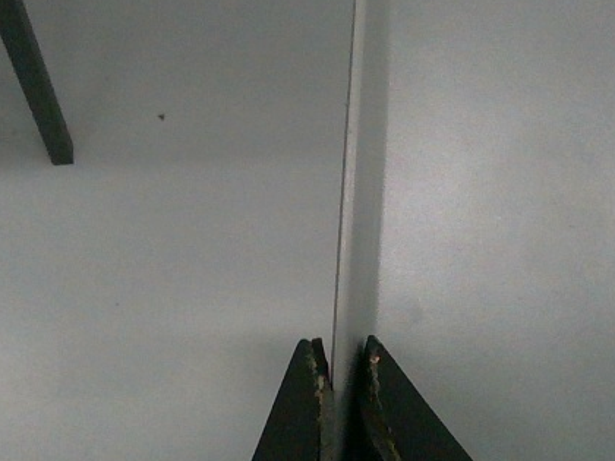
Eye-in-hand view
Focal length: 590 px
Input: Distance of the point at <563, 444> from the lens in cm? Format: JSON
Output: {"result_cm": 10.2}
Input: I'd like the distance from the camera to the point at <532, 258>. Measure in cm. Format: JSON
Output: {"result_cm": 10.9}
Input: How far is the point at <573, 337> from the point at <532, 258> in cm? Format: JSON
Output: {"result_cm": 1.5}
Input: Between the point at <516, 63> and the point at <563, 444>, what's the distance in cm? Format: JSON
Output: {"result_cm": 7.3}
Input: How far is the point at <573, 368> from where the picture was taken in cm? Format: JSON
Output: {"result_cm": 10.5}
